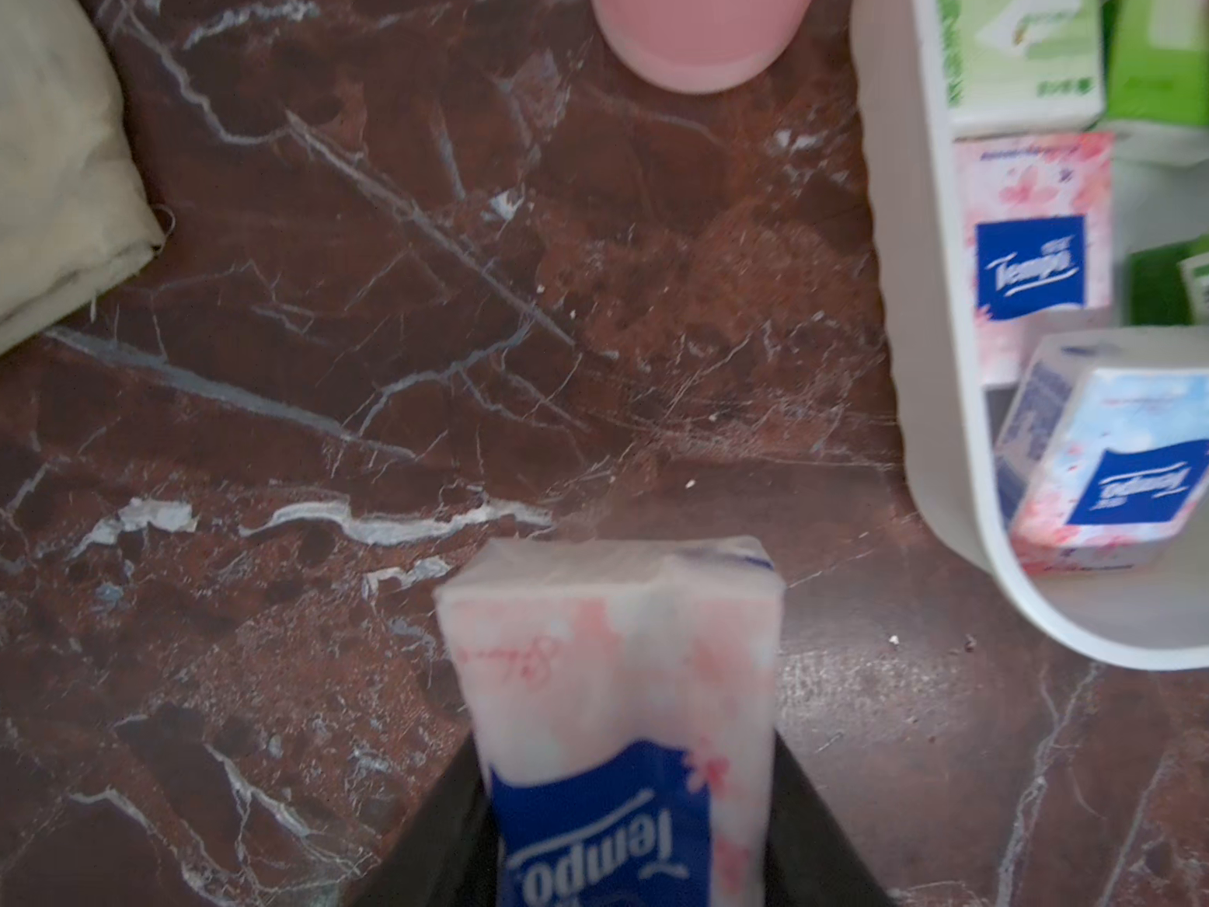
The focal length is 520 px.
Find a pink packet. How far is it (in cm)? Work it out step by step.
Location: (612, 643)
Edges: (473, 722), (773, 722)
Apparent size = 773 − 473 = 300 px
Real size ≈ 4.2 cm
Distance = focal length × real size / apparent size = 520 × 4.2 / 300 = 7.3 cm
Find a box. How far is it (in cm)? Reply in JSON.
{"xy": [1022, 27], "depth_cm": 16.2}
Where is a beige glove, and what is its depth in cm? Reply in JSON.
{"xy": [16, 218], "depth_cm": 20.0}
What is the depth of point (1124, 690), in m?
0.203
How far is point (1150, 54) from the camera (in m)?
0.162
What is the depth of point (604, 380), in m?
0.204
